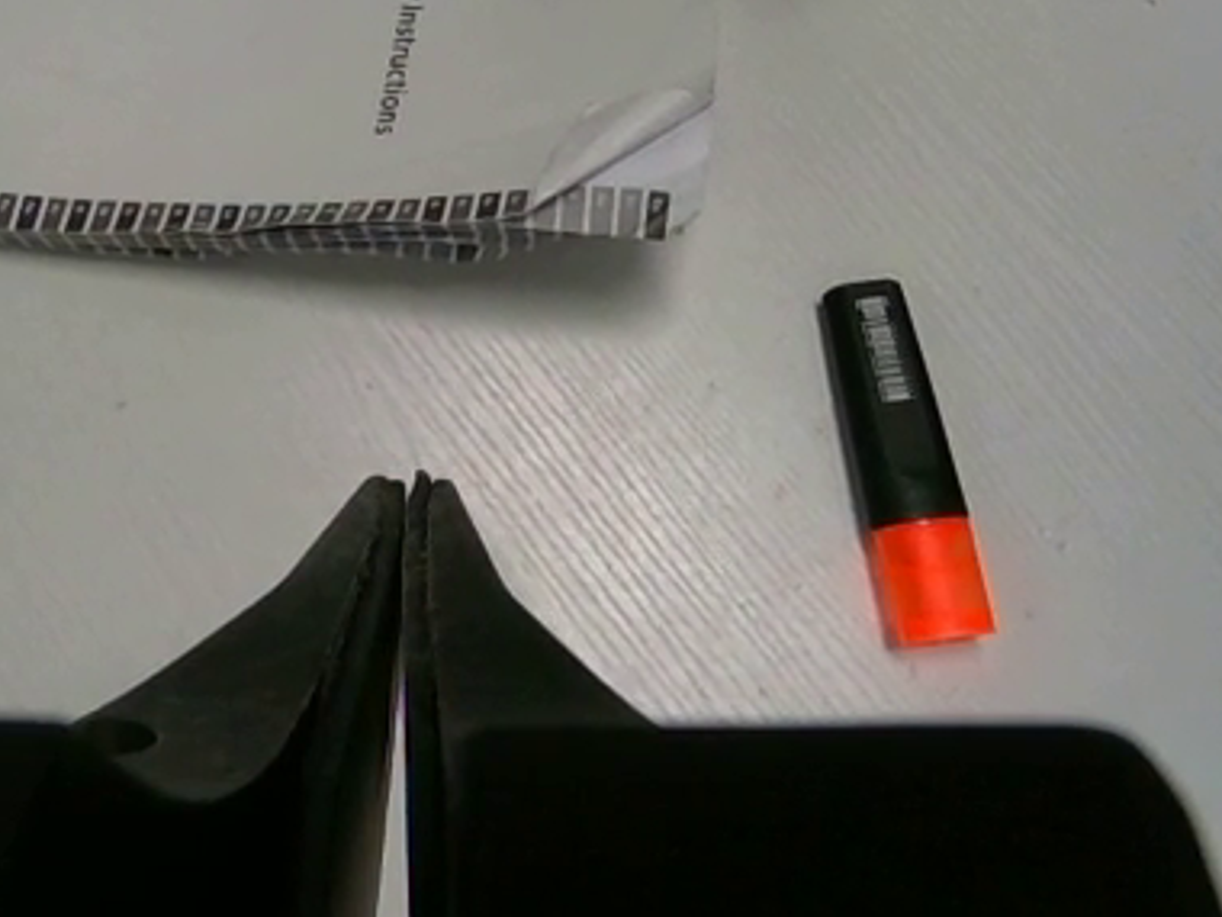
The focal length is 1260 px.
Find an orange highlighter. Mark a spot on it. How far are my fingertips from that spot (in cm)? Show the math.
Where the fingertips would meet: pixel (407, 510), depth ≈ 14.9 cm
Orange highlighter: pixel (914, 509), depth ≈ 34.5 cm
Ahead = object depth - fingertip depth = 34.5 - 14.9 = 19.6 cm
Right of the fingertips ≈ 13.1 cm
Down from the fingertips ≈ 2.2 cm
Straight-line distance = sqrt(ahead^2 + right^2 + down^2) = sqrt(19.6^2 + 13.1^2 + 2.2^2) = 23.7 cm
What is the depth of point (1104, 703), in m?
0.344
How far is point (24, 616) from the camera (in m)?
0.348
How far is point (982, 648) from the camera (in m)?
0.349
